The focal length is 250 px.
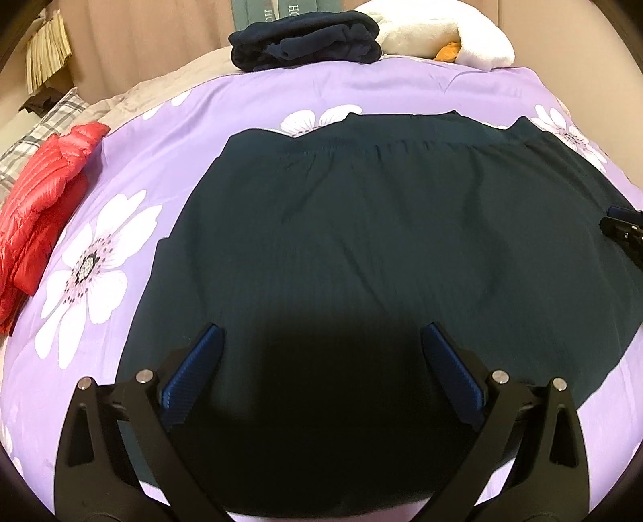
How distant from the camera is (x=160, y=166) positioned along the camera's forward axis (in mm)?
316

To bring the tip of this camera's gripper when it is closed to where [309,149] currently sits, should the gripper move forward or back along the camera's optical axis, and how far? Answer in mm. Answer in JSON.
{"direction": "forward", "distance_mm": 93}

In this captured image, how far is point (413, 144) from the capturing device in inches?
8.32

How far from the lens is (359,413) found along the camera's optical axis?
10.4 centimetres

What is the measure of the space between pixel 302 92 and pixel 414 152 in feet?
0.945

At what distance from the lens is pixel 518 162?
175mm

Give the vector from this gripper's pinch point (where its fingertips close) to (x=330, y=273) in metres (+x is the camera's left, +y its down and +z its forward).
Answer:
(-0.005, -0.025, 0.006)

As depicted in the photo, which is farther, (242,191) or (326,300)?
(242,191)

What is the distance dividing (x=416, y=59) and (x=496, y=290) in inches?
21.12

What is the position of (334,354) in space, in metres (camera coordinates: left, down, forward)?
(-0.006, 0.050, 0.119)

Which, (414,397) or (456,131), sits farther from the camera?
(456,131)

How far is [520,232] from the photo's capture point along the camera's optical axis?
13.2 centimetres

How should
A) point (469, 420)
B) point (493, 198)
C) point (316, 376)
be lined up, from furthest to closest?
point (493, 198), point (316, 376), point (469, 420)

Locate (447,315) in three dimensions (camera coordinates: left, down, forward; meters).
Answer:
(-0.070, 0.033, 0.122)

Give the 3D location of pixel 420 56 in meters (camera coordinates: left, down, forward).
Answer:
(-0.254, -0.513, 0.439)

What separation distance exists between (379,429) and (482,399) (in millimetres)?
57

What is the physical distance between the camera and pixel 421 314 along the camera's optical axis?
12.4 cm

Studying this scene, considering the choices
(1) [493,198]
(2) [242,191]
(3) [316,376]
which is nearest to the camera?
(3) [316,376]

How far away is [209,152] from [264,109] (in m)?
0.131

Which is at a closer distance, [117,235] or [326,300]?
[326,300]

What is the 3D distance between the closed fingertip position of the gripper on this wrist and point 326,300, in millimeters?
11

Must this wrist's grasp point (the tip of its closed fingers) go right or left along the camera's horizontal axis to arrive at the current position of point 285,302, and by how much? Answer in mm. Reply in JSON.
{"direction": "left", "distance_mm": 20}

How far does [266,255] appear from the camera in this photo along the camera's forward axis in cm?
14.7

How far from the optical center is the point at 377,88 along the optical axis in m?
0.377

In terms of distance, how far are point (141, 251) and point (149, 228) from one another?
3.5 centimetres

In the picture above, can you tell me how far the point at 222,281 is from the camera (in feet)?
0.454

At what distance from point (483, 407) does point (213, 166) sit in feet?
0.888
